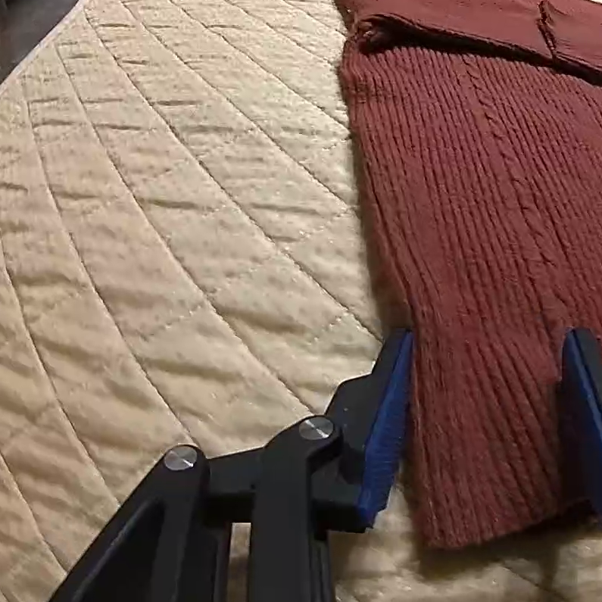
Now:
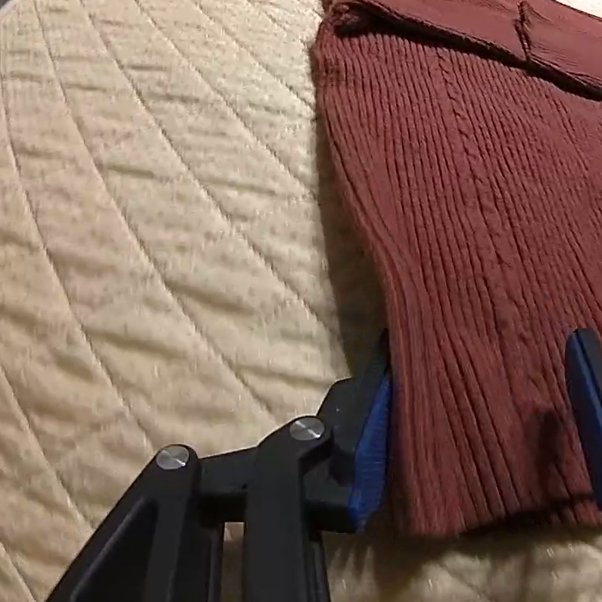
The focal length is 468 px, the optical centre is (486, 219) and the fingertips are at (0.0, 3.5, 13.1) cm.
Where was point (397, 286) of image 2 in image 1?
[437, 295]
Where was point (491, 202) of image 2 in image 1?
[531, 203]
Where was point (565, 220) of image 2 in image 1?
out of view
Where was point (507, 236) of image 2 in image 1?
[550, 235]
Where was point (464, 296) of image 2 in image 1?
[511, 298]
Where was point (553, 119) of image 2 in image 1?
[585, 114]
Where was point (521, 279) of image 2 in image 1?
[567, 276]
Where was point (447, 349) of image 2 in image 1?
[495, 353]
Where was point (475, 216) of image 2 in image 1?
[516, 217]
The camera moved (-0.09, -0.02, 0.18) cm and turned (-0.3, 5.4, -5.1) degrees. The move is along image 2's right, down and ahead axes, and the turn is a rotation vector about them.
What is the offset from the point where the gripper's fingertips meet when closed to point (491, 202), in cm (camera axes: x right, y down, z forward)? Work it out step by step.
Same point in image 1: (531, 203)
Lens distortion: small
With the camera's turn undone = (531, 203) rotated by (0.3, -5.4, 5.1) degrees = (488, 203)
Disparity in x = 488 − 491 = -3 px, too small to triangulate
Estimated depth ≈ 17.3 cm
Right of the camera = (x − centre x) × depth / focal length = (491 − 486) × 17.3 / 468 = 0.2 cm
Down from the camera = (y − centre y) × depth / focal length = (202 − 219) × 17.3 / 468 = -0.6 cm
Offset = (right, down, depth) − fingertips = (0.2, -0.6, 17.3) − (0.0, 3.5, 13.1) = (0.2, -4.1, 4.2) cm
Would the fingertips close on that exact spot? no
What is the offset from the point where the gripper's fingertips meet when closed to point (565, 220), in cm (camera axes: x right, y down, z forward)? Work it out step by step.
Same point in image 1: out of view, so can't triangulate
Estimated depth ≈ 18.4 cm
Right of the camera = (x − centre x) × depth / focal length = (565 − 486) × 18.4 / 468 = 3.1 cm
Down from the camera = (y − centre y) × depth / focal length = (220 − 219) × 18.4 / 468 = 0.0 cm
Offset = (right, down, depth) − fingertips = (3.1, 0.0, 18.4) − (0.0, 3.5, 13.1) = (3.1, -3.5, 5.3) cm
Would the fingertips close on that exact spot? no
